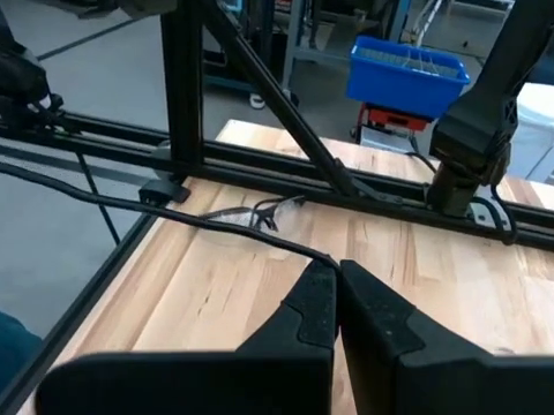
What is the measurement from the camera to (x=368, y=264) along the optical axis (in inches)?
16.77

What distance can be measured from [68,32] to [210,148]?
314.6 cm

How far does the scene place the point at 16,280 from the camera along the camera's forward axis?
1255 millimetres

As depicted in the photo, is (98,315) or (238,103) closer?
(98,315)

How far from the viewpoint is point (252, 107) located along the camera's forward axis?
237.3cm

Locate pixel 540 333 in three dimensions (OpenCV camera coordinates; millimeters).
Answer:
(277, 133, 371)

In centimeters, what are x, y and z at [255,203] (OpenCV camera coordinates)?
(-2.7, -0.5, 49.2)

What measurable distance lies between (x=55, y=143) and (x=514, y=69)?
0.58 m

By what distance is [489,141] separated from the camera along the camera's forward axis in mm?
394

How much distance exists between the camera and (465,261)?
446mm

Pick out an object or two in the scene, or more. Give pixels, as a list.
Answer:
- cord [277, 242]

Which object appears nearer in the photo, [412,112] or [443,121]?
[443,121]

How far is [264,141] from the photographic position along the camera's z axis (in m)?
0.61

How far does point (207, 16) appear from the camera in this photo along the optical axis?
39.0 cm

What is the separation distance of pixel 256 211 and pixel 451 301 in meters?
0.24

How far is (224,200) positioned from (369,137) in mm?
1666

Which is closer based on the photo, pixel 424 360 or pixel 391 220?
pixel 424 360

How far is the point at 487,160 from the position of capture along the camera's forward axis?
1.348ft
